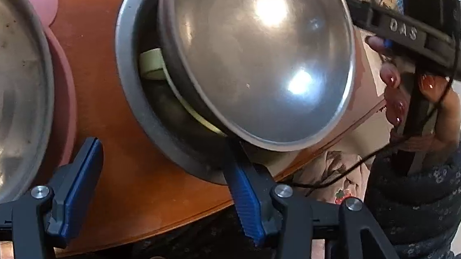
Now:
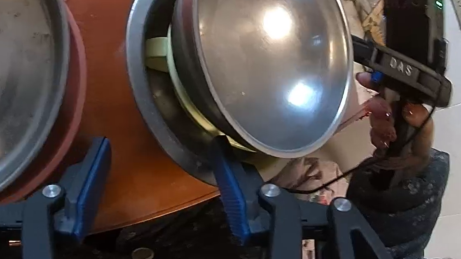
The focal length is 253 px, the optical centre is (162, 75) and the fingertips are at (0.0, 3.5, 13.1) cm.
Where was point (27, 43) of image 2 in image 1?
[17, 71]
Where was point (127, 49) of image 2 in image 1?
[118, 64]
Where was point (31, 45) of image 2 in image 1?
[21, 73]
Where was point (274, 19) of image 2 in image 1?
[267, 7]
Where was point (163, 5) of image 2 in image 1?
[151, 12]
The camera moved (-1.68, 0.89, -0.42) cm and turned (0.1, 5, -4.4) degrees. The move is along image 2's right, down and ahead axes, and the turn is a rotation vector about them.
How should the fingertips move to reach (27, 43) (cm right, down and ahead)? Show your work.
In image 1: (17, 71)
Lens distortion: too large to triangulate
Estimated depth ≈ 11.1 cm
Right of the camera ≈ -6.6 cm
Down from the camera ≈ -1.6 cm
From the fingertips = (right, down, depth) - fingertips = (-6.6, -1.6, 11.1) - (0.0, 3.5, 13.1) = (-6.6, -5.1, -2.0) cm
Between the fingers? no
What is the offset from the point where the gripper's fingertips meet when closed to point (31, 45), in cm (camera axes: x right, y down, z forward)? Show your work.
In image 1: (21, 73)
Lens distortion: too large to triangulate
Estimated depth ≈ 11.2 cm
Right of the camera ≈ -6.4 cm
Down from the camera ≈ -1.5 cm
From the fingertips = (right, down, depth) - fingertips = (-6.4, -1.5, 11.2) - (0.0, 3.5, 13.1) = (-6.4, -5.0, -1.9) cm
Between the fingers? no
